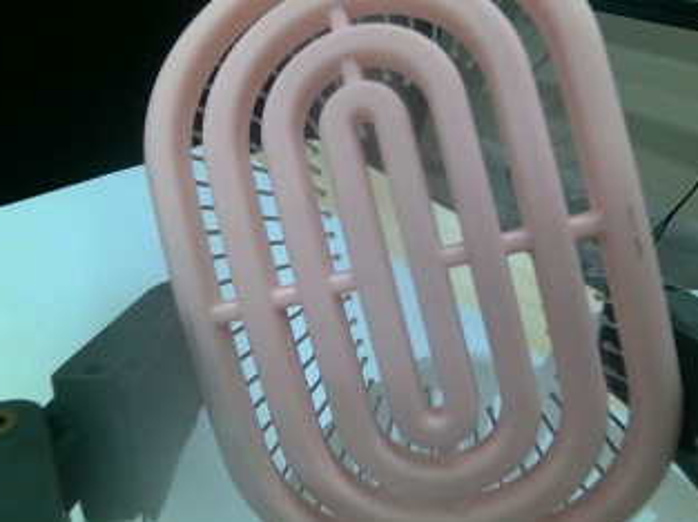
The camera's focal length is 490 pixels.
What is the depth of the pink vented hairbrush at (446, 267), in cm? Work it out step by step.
Actual span ≈ 7.2 cm
Edges: (170, 267), (656, 267)
Apparent span = 656 - 170 = 486 px
Depth = focal length × actual span / apparent span = 490 × 7.2 / 486 = 7.3 cm
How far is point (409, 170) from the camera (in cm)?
6.9
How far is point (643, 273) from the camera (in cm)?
6.8
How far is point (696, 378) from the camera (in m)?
0.07
